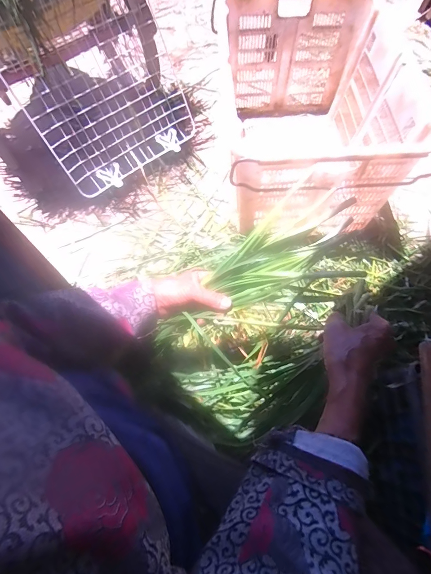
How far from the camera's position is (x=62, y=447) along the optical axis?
211 millimetres

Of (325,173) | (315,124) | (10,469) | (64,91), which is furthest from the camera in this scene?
(315,124)

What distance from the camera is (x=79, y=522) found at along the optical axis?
0.18 m

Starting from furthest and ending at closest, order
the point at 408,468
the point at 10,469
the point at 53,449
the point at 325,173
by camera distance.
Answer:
the point at 325,173 > the point at 408,468 > the point at 53,449 > the point at 10,469

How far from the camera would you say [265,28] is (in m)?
1.07

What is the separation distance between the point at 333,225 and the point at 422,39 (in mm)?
1324

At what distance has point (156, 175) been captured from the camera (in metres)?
1.16

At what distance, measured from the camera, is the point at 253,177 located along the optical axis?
2.542 ft

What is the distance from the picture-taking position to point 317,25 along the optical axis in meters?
1.09

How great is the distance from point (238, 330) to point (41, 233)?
2.548 feet

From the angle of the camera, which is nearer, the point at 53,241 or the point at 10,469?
the point at 10,469

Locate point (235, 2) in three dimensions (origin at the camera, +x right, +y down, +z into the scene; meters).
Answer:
(0.060, -0.868, 1.003)

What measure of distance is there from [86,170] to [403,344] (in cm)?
101.6

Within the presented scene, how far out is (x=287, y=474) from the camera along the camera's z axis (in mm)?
293

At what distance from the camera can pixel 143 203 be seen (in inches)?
44.23

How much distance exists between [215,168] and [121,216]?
0.39 meters

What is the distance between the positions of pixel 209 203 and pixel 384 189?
0.54 metres

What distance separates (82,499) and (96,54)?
1.51 meters

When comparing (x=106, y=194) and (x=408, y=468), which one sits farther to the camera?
(x=106, y=194)

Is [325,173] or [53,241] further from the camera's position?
[53,241]

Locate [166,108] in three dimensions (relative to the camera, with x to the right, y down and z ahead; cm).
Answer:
(-15.7, -56.9, 104.0)

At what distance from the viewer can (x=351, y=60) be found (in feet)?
3.68

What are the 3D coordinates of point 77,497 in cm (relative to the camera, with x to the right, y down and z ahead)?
(-8.6, 13.1, 19.5)
